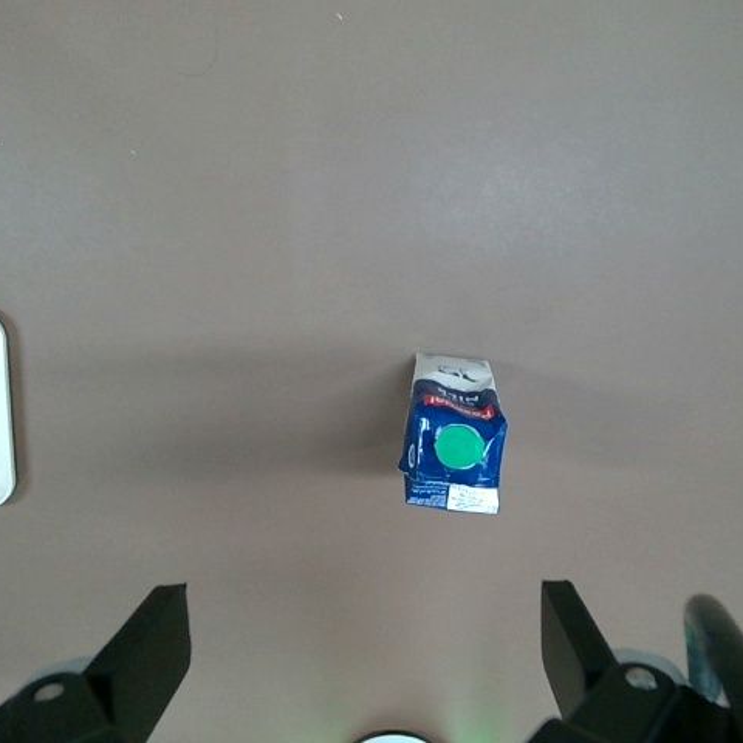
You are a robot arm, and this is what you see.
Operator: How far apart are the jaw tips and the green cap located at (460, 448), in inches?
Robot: 10.7 in
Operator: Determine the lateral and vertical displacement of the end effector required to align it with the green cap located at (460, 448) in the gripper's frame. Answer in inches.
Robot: right: 2.1 in / down: 1.0 in
